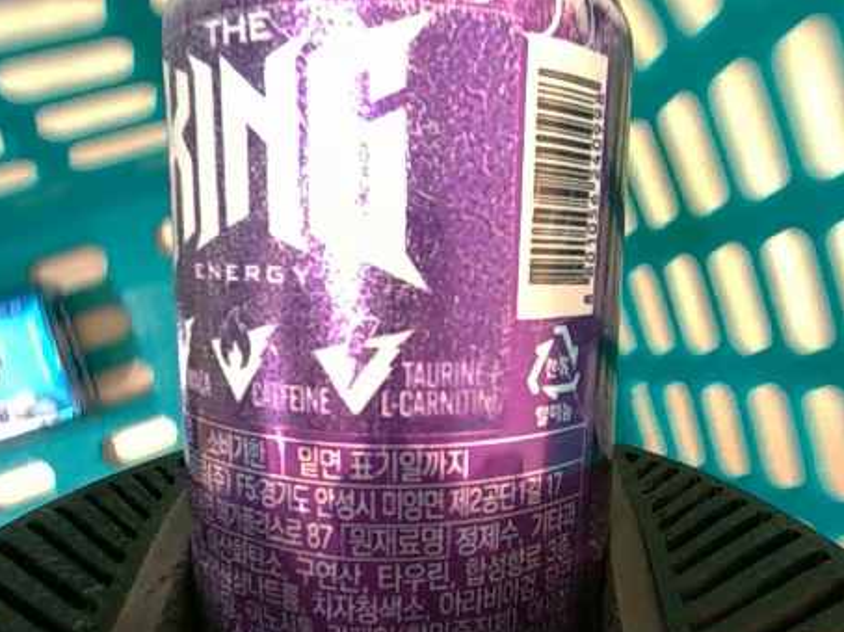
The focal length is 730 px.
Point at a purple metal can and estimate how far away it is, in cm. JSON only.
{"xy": [395, 378], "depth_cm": 7.7}
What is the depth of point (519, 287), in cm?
7.9
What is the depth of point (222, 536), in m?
0.09
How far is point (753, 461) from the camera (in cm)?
18.3
